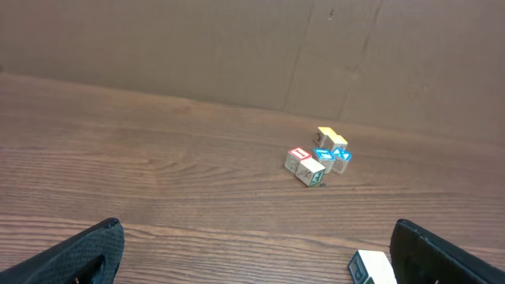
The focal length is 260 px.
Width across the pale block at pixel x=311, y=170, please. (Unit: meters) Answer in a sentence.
The pale block at pixel x=311, y=170 is approximately 0.042 m in width.
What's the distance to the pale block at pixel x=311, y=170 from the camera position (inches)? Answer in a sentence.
From the lens, the pale block at pixel x=311, y=170 is about 15.2 in away.
